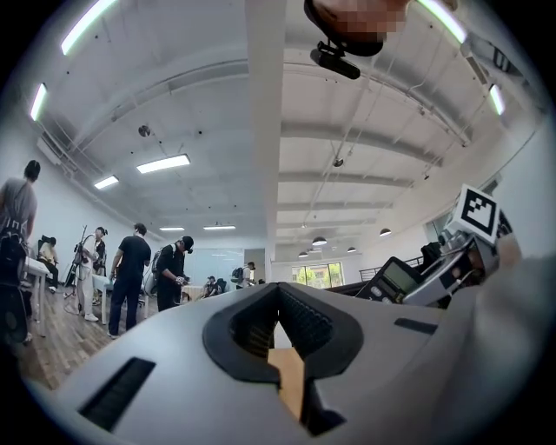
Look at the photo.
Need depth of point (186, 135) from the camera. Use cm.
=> 223.9 cm
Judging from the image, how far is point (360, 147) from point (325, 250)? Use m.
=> 5.495 m
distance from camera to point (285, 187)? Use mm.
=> 4228 mm
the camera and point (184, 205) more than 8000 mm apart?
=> nope
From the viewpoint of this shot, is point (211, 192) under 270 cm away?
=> nope
